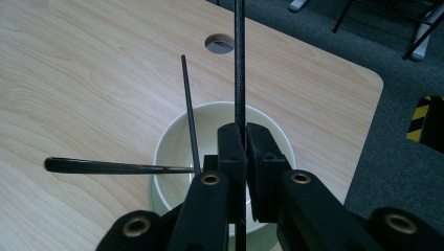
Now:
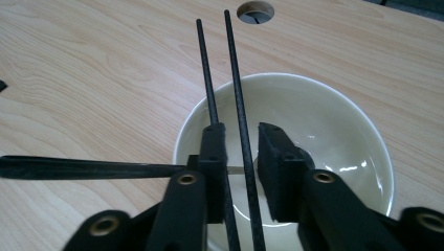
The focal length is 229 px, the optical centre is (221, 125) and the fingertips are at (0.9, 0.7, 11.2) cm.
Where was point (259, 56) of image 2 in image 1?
[221, 81]
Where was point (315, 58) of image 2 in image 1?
[264, 85]
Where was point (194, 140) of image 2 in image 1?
[170, 148]
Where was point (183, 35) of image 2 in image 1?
[159, 58]
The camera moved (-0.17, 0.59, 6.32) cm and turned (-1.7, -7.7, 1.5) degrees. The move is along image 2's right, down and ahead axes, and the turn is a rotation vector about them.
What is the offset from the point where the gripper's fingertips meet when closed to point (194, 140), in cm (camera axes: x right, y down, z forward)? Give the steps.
In image 1: (170, 148)
Lens distortion: small
With the camera's turn undone = (170, 148) rotated by (1.7, 7.7, -1.5) degrees = (202, 142)
Parallax in x = 202 - 194 = 8 px, too small to triangulate
Estimated depth ≈ 14.8 cm
Right of the camera = (x - centre x) · depth / focal length = (194 - 221) · 14.8 / 229 = -1.7 cm
Down from the camera = (y - centre y) · depth / focal length = (140 - 125) · 14.8 / 229 = 1.0 cm
From the fingertips = (right, down, depth) - fingertips = (-1.7, 1.0, 14.8) - (0.9, 0.7, 11.2) = (-2.6, 0.3, 3.6) cm
Is that point where the fingertips would close? no
